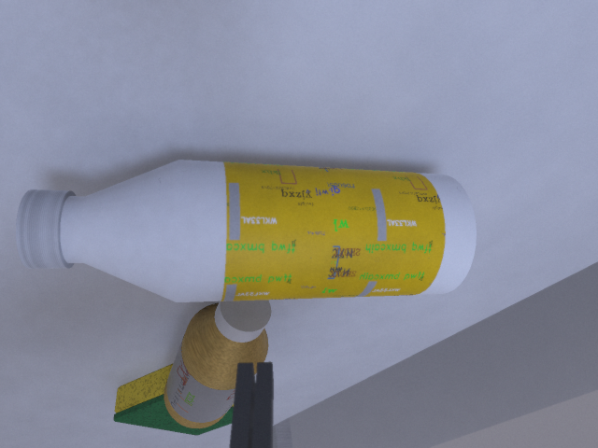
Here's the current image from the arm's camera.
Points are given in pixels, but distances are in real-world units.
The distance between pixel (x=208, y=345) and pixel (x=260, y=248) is 0.112 m.
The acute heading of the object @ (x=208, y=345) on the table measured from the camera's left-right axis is 68 degrees.
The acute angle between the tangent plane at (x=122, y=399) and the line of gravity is 0 degrees.
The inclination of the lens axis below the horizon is 39 degrees.
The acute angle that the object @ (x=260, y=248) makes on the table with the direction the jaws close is 11 degrees.
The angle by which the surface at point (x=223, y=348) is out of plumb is 51 degrees.
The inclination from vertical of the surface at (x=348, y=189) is 4 degrees.
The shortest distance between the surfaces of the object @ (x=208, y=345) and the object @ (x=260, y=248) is 0.038 m.
